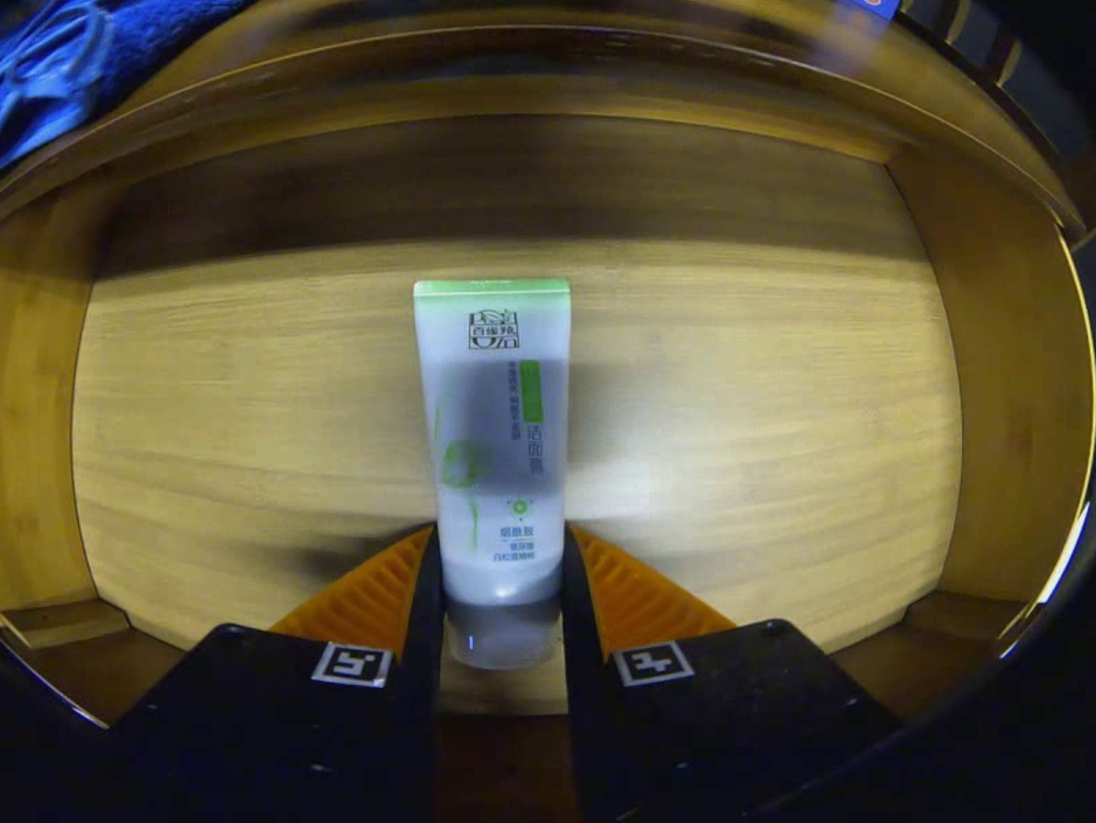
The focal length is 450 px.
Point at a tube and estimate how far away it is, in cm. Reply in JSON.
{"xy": [492, 453], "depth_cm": 11.4}
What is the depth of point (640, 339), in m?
0.162
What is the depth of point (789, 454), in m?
0.149
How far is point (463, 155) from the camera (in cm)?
18.1
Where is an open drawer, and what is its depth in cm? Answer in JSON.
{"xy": [744, 397], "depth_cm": 15.5}
